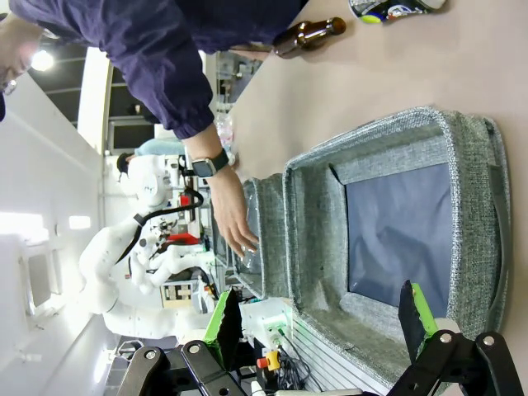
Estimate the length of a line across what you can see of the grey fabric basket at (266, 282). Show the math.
Real size: about 21.7 cm
Opposite edges: (254, 179), (261, 299)
Size in pixels = sqrt((261 - 254)^2 + (299 - 179)^2) = 120 px
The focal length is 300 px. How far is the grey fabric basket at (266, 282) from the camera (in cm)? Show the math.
Depth = focal length * real size / size in pixels = 300 * 21.7 / 120 = 54.2 cm
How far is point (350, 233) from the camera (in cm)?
39.8
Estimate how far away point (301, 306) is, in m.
0.413
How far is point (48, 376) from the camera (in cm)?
207.4
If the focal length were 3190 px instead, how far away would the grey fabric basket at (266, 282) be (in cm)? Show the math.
Depth = focal length * real size / size in pixels = 3190 * 21.7 / 120 = 576.9 cm
